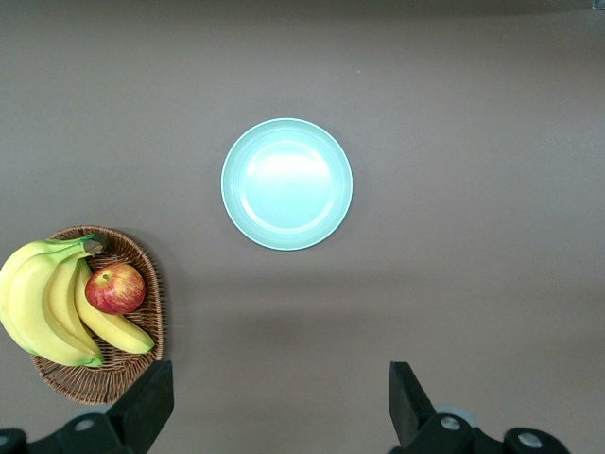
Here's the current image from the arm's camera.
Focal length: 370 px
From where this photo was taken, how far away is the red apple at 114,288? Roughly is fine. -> 52 centimetres.
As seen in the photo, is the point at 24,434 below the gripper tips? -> Yes.
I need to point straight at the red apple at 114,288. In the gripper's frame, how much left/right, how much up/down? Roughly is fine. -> Move the gripper 26 centimetres to the left and 5 centimetres down.
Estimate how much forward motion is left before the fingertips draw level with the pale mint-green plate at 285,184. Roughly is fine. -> Roughly 42 centimetres.
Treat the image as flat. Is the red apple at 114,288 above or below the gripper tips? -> In the image, the red apple at 114,288 is above the gripper tips.
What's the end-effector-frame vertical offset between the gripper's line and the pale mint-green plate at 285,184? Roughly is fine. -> Move 10 centimetres up.
